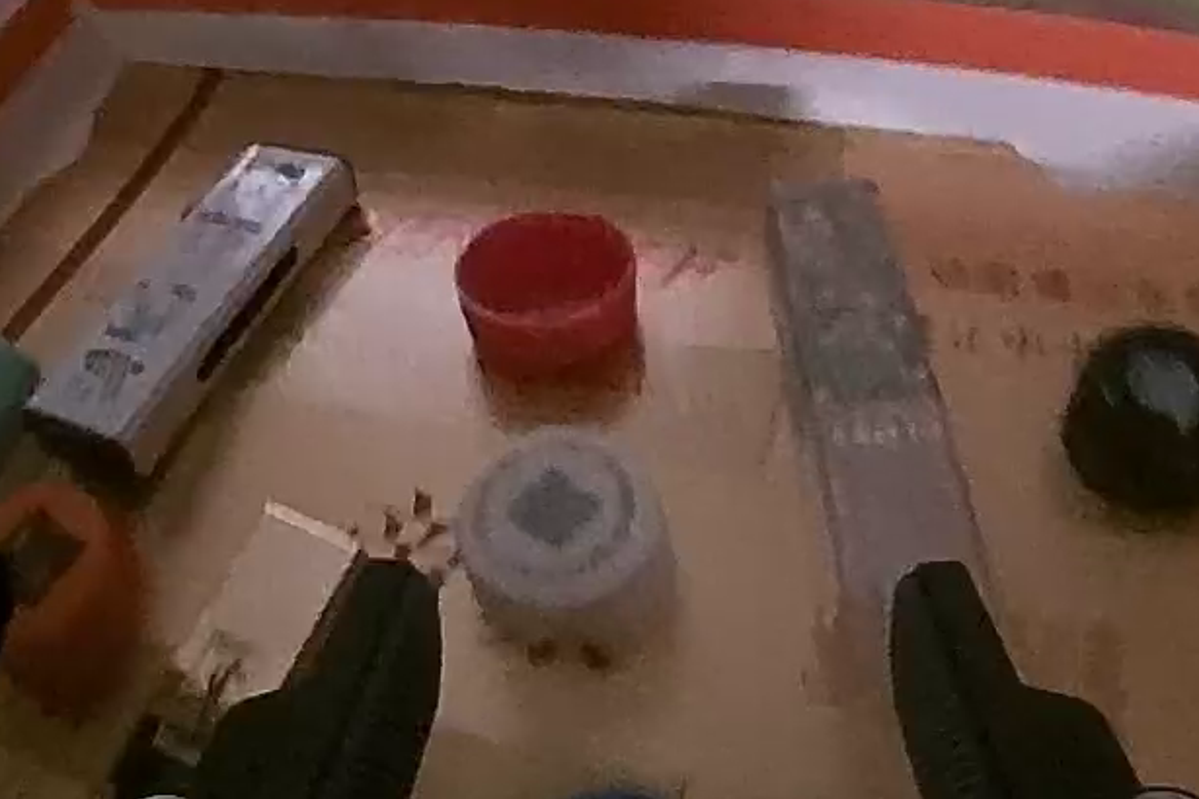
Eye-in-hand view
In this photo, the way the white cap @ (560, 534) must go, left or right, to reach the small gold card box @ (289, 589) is left.
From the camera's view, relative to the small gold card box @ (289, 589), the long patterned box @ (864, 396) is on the right.
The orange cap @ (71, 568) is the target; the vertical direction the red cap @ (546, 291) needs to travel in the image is down.
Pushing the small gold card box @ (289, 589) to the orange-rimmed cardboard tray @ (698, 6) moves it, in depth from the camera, farther
